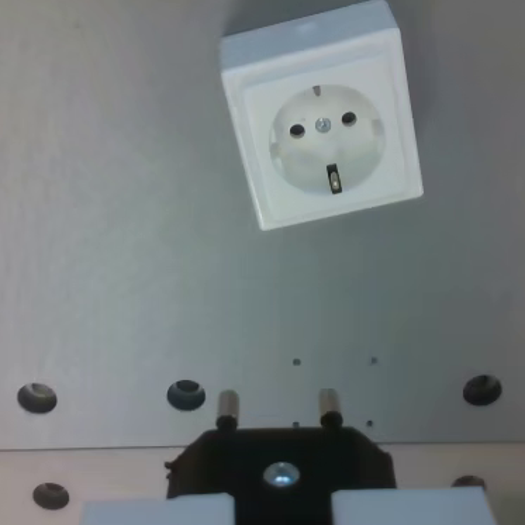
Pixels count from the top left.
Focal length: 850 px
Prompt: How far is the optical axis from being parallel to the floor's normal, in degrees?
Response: 27

